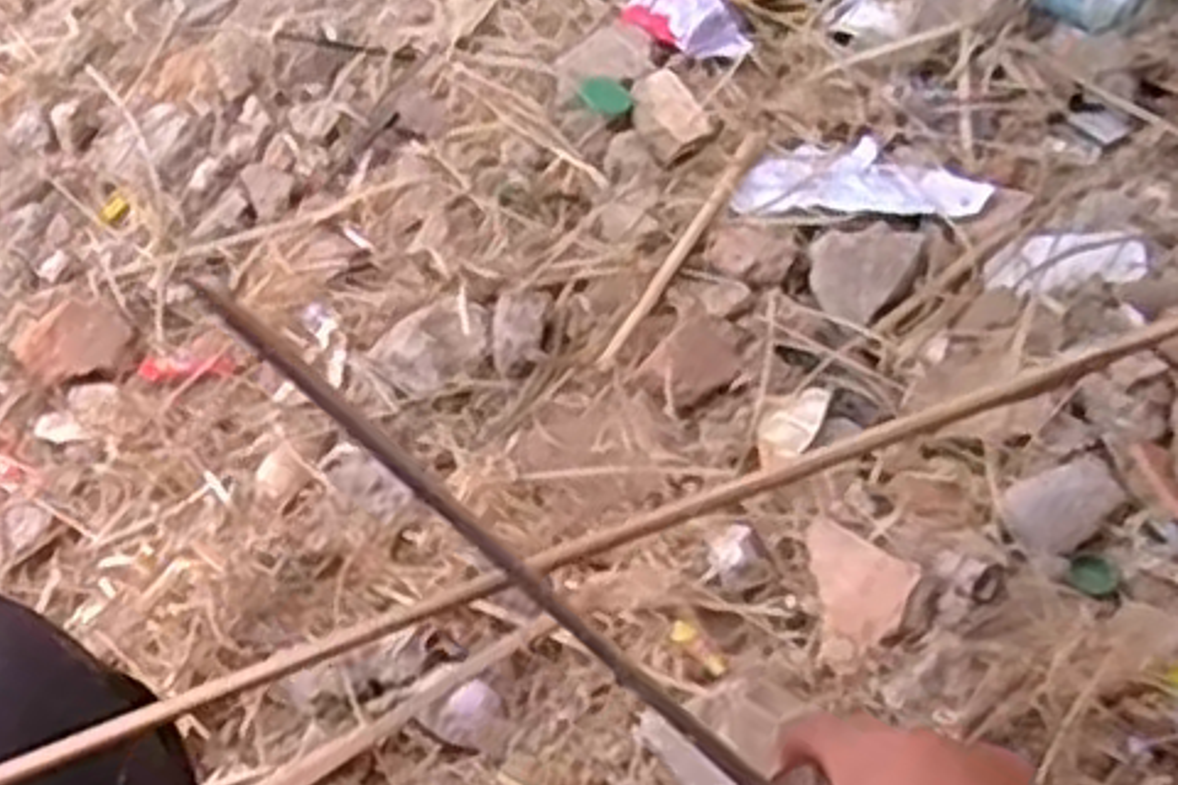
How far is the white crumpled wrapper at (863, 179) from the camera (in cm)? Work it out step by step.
Edge pixels: (738, 187), (995, 192)
Real size ~ 19.7 cm
Apparent size = sqrt((995 - 738)**2 + (192 - 187)**2) = 257 px
Focal length ~ 1390 px
Distance = focal length * real size / apparent size = 1390 * 19.7 / 257 = 106.5 cm
